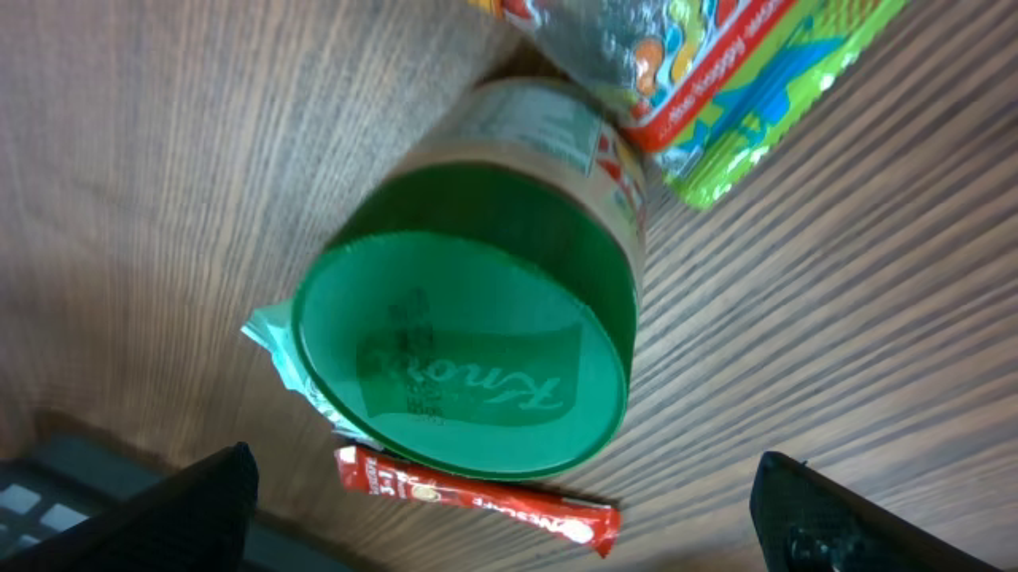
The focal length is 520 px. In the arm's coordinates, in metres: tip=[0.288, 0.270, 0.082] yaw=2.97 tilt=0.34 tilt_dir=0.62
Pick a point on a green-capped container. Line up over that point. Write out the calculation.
Green-capped container: pixel (465, 309)
Going straight down, the gripper lands at: (515, 432)
Gap right in the picture: about -0.009 m
Gap up in the picture: about 0.030 m
Picture right, in the arm's axes = (cos(yaw), sin(yaw)) = (cos(2.97), sin(2.97)) = (-0.985, 0.171)
Picture up, in the arm's axes = (-sin(yaw), cos(yaw)) = (-0.171, -0.985)
Move = gap right * picture right + gap up * picture up = -0.009 * (-0.985, 0.171) + 0.030 * (-0.171, -0.985) = (0.004, -0.031) m
Target = tip + move = (0.288, 0.270) + (0.004, -0.031) = (0.292, 0.239) m
Length of the move = sqrt(0.004^2 + (-0.031)^2) = 0.031 m
Already lined up (within 0.02 m)? 0.031 >= 0.02, so no
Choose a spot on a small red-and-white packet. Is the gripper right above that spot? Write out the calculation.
Small red-and-white packet: pixel (581, 521)
Going straight down, the gripper lands at: (515, 432)
Gap right in the picture: about 0.019 m
Gap up in the picture: about -0.170 m
Picture right, in the arm's axes = (cos(yaw), sin(yaw)) = (cos(2.97), sin(2.97)) = (-0.985, 0.171)
Picture up, in the arm's axes = (-sin(yaw), cos(yaw)) = (-0.171, -0.985)
Move = gap right * picture right + gap up * picture up = 0.019 * (-0.985, 0.171) + (-0.170) * (-0.171, -0.985) = (0.010, 0.171) m
Target = tip + move = (0.288, 0.270) + (0.010, 0.171) = (0.298, 0.441) m
Length of the move = sqrt(0.010^2 + 0.171^2) = 0.171 m
Lined up (within 0.02 m)? 0.171 >= 0.02, so no
